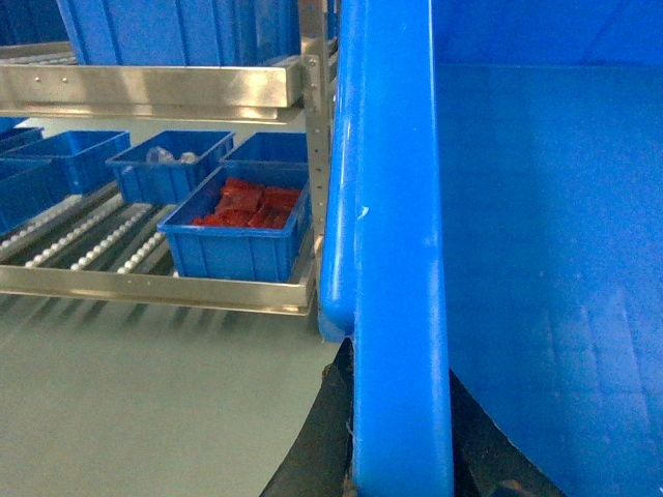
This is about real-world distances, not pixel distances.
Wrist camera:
Between the spot at pixel (466, 398) and the spot at pixel (228, 199), what's the distance? No need to be exact. about 58 inches
When you look at this picture and think about how far things are from the camera, which would you say is nearer, the spot at pixel (482, 301) or the spot at pixel (298, 286)? the spot at pixel (482, 301)
As seen in the photo, which lies farther from the camera: the spot at pixel (386, 339) or the spot at pixel (466, 398)? the spot at pixel (466, 398)
From the spot at pixel (92, 67), how far is the spot at pixel (482, 301)? No need to be exact. about 35 inches
Distance from camera to the spot at pixel (228, 199) minus distance to the spot at pixel (461, 473): what is it? No need to be exact. about 56 inches
How far apart are the spot at pixel (461, 473) and the spot at pixel (298, 286) in real space, point to point? No need to be exact. about 42 inches
